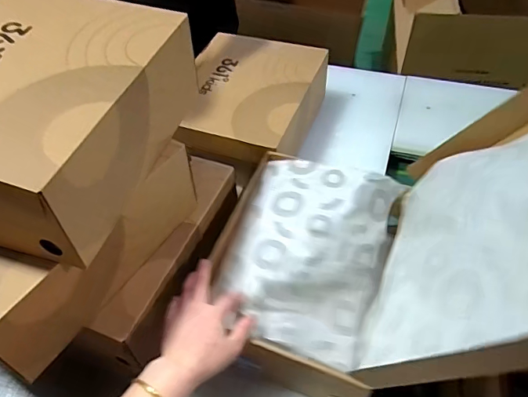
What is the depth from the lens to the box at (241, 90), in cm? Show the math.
Edge pixels: (195, 65), (325, 85)
Physical size across the view ≈ 25.7 cm
Size in the image = √((325 - 195)² + (85 - 65)²) = 132 px
Focal length ≈ 450 px
Distance from the camera = focal length · physical size / size in the image = 450 · 25.7 / 132 = 87.6 cm
